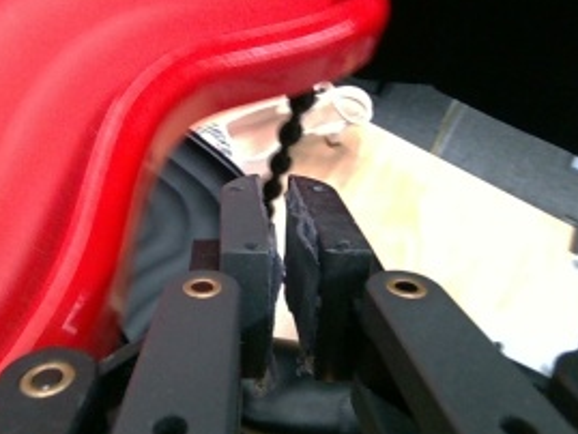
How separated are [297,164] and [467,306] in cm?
23.4

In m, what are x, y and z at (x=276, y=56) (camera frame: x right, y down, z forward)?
(-0.004, -0.049, 0.144)

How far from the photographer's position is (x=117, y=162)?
0.11 m

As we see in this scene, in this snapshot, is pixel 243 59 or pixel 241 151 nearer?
pixel 243 59

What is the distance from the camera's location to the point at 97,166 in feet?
0.35

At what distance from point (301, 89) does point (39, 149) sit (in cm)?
8.8

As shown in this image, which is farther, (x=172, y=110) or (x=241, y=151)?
(x=241, y=151)

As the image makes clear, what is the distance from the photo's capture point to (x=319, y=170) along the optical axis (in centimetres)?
55.5

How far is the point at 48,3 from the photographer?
12.1cm

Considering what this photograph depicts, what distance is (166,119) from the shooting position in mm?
123

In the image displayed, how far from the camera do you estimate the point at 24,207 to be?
0.10 metres

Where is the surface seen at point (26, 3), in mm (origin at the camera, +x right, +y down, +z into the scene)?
(-71, -58, 117)

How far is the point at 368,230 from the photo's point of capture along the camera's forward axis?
52.1 cm

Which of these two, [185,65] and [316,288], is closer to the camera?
[316,288]

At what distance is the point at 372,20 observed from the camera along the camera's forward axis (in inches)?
6.60

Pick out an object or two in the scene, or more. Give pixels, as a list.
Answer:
- black beaded cord (289,138)

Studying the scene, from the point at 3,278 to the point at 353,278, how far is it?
0.08 m
